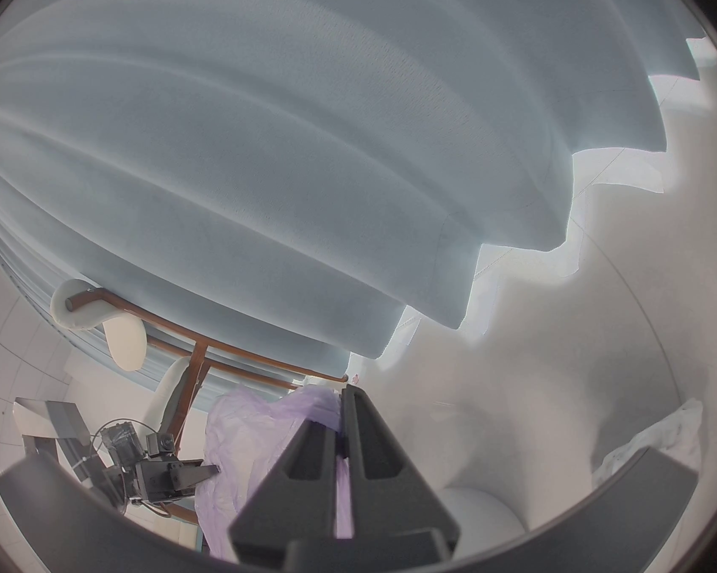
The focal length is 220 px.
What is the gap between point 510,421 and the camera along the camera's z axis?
207 mm

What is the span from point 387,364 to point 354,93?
467 millimetres

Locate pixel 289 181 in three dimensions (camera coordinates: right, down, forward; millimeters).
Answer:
(-66, -101, 191)

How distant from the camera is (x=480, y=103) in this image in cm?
11.7

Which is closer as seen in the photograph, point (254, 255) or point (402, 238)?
point (402, 238)

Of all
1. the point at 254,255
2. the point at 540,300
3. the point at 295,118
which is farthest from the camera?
the point at 254,255

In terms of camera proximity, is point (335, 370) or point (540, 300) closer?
point (540, 300)

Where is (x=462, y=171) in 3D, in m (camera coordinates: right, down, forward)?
(0.106, -0.114, 0.191)

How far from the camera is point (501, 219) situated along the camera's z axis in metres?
0.23

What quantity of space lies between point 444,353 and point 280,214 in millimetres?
321

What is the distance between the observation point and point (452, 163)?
0.19m

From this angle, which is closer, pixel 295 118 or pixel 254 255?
pixel 295 118

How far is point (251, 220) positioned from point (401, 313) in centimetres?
34.4

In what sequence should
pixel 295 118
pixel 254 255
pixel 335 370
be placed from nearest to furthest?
1. pixel 295 118
2. pixel 254 255
3. pixel 335 370

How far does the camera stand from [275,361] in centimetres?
49.7

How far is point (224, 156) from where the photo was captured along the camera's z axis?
0.16m

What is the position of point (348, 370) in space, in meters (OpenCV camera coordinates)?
(-0.027, 0.238, 0.597)

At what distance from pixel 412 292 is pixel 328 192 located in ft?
0.49

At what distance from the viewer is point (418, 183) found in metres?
0.24

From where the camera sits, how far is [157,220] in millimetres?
261

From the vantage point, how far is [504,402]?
0.738ft

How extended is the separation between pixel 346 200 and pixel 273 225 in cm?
7.8

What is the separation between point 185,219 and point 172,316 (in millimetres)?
254
